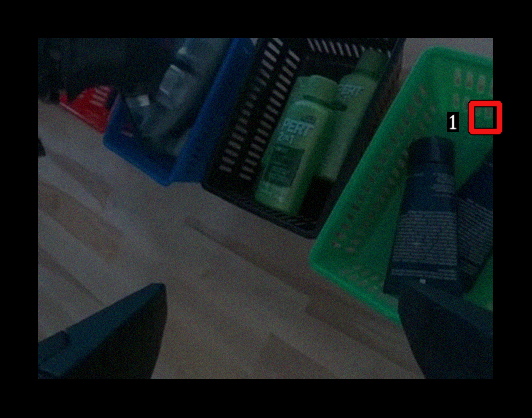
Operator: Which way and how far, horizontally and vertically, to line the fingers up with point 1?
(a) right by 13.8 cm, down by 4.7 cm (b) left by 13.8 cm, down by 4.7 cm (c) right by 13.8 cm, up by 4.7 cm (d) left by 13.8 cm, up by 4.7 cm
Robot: c
